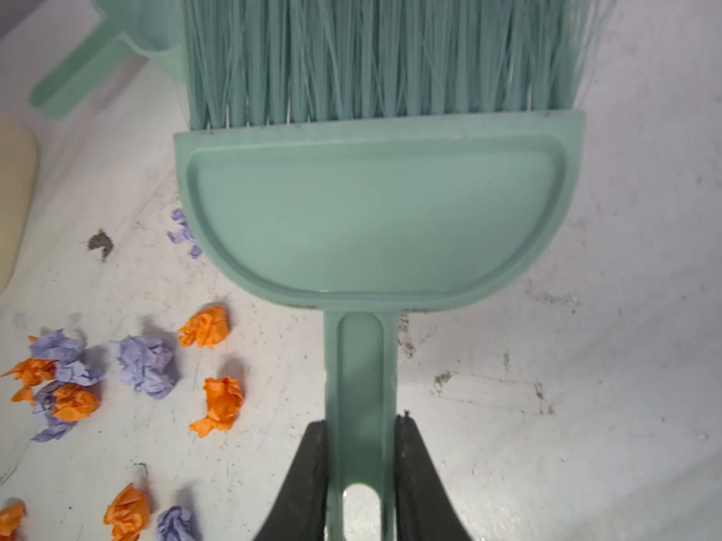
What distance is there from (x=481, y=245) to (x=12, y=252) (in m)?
0.414

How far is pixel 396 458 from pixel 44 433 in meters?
0.292

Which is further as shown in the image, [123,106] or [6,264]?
[6,264]

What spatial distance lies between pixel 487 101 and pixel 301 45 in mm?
55

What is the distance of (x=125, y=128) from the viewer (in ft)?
0.830

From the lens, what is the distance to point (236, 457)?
0.628 feet

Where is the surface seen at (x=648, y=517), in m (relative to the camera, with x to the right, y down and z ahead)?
(0.115, 0.093, 0.126)

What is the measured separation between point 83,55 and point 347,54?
0.256 meters

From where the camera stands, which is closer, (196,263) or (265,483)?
(265,483)

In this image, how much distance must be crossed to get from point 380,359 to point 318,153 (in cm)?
5.9

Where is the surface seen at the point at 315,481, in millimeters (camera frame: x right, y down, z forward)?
(-10, 45, 71)

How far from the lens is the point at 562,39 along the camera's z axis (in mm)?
84

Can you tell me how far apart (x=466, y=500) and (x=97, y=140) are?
0.371 metres

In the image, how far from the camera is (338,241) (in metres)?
0.089

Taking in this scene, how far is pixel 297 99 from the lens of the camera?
0.089 metres

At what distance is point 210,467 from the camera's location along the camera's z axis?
197 millimetres

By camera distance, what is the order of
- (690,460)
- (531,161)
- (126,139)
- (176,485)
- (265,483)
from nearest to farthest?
1. (531,161)
2. (690,460)
3. (265,483)
4. (176,485)
5. (126,139)

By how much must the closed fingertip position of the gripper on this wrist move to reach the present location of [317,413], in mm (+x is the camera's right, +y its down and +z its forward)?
(-23, 29, 81)

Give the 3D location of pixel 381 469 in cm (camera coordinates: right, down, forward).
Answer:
(0.6, 5.1, 8.5)

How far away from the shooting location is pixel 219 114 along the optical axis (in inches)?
3.63

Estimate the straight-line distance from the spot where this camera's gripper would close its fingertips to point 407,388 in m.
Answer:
0.071

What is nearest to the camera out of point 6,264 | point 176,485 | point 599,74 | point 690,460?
point 690,460

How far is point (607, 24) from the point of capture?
144 millimetres

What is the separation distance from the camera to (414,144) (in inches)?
3.28

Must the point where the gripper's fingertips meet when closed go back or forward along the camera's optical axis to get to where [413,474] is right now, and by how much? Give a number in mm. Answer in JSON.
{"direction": "back", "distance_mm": 24}

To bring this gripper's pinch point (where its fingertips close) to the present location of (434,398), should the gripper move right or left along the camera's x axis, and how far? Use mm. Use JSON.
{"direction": "right", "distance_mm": 39}

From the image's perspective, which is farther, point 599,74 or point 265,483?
point 265,483
